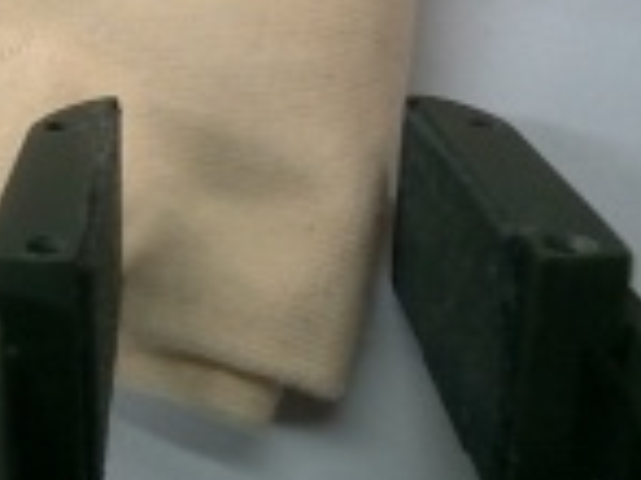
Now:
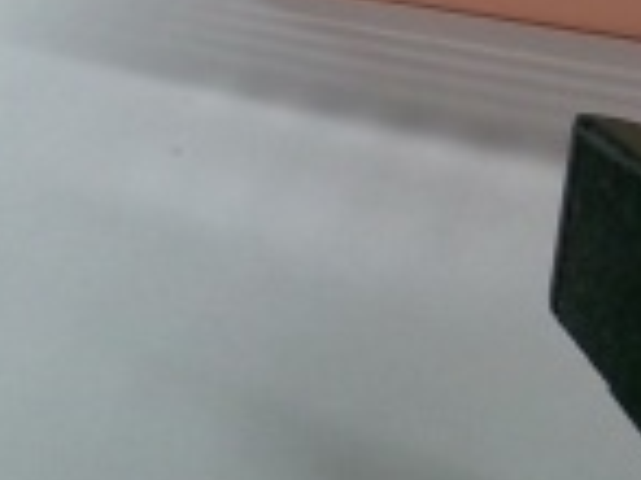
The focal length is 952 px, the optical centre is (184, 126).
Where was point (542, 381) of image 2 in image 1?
out of view
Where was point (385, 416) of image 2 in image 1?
out of view
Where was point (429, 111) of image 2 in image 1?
out of view
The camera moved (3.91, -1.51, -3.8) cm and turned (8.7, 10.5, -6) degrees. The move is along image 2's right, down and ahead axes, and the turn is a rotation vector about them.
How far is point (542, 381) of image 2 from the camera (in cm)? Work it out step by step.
Same point in image 1: out of view, so can't triangulate
Estimated depth ≈ 13.9 cm
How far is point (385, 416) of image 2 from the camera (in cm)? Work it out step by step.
Same point in image 1: out of view, so can't triangulate
Estimated depth ≈ 14.0 cm
